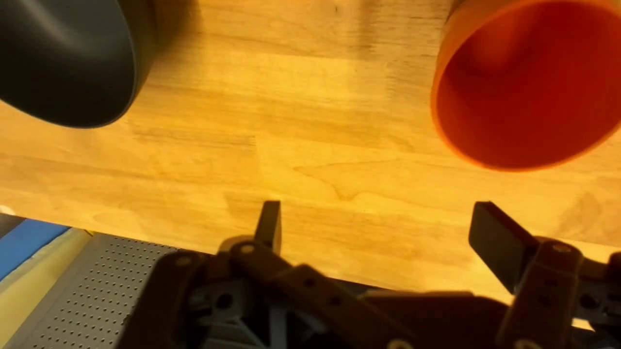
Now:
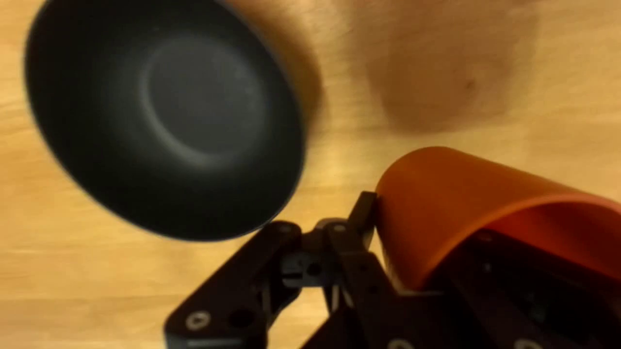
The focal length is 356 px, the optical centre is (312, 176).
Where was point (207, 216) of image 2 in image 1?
[76, 100]
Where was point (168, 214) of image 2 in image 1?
[36, 92]
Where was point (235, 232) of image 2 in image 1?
[93, 121]
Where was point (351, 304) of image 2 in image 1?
on the gripper
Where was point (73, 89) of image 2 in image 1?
out of view
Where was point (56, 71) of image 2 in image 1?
out of view
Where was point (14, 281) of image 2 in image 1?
out of view
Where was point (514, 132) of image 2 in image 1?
[378, 69]
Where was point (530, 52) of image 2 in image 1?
out of view
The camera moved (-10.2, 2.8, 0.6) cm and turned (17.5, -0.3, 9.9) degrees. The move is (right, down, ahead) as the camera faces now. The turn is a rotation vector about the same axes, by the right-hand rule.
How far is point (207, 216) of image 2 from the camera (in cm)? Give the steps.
Match in image 1: (76, 100)
Lens distortion: small
Corrected for the turn = (76, 100) rotated by (-17.5, 0.3, -9.9) degrees = (79, 251)
Shift in x = 79 - 207 = -128 px
Pixels from centre = 79 - 312 = -233 px
Depth = (focal length × move right - pixels from centre × move ahead) / shift = (356 × (-10.2) - (-233) × 0.6) / (-128) = (-3631.2 - (-139.8)) / (-128) = -3491.4 / (-128) = 27.3 cm
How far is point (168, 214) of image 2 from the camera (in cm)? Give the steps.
Match in image 1: (36, 92)
Lens distortion: small
Corrected for the turn = (36, 92) rotated by (-17.5, 0.3, -9.9) degrees = (39, 250)
Shift in x = 39 - 168 = -129 px
Pixels from centre = 39 - 312 = -273 px
Depth = (focal length × move right - pixels from centre × move ahead) / shift = (356 × (-10.2) - (-273) × 0.6) / (-129) = (-3631.2 - (-163.8)) / (-129) = -3467.4 / (-129) = 26.9 cm
